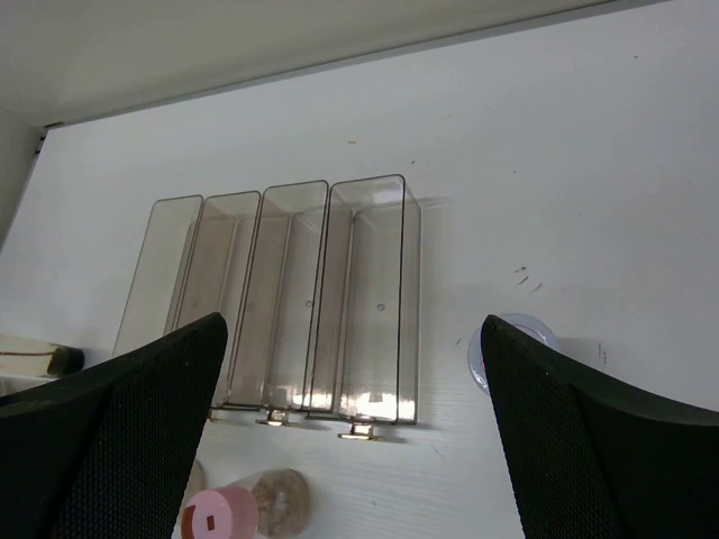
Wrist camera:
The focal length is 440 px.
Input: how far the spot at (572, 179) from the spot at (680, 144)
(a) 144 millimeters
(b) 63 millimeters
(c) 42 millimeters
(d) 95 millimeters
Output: d
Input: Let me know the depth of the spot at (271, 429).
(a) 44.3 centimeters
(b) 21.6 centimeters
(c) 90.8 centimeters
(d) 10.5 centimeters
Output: a
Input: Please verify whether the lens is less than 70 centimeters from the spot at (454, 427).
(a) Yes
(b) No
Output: a
